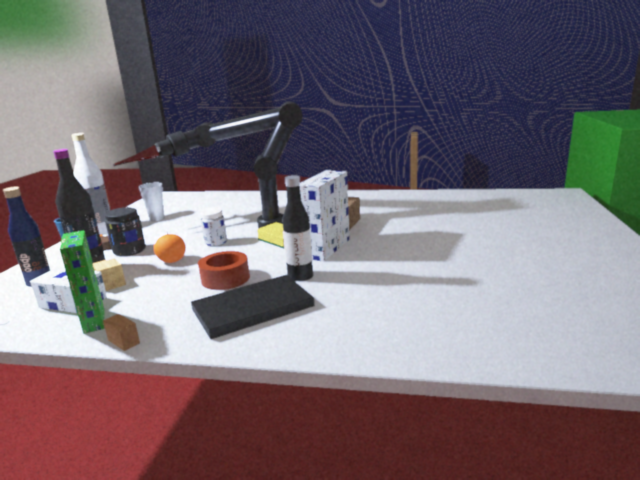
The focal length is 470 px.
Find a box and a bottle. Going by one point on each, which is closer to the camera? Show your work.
Box: at (250, 305), depth ≈ 90.8 cm
Bottle: at (25, 238), depth ≈ 106.1 cm
Comparison: 90.8 < 106.1
Answer: box
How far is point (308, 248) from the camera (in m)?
1.03
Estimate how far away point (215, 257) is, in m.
1.09
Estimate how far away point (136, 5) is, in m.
2.36
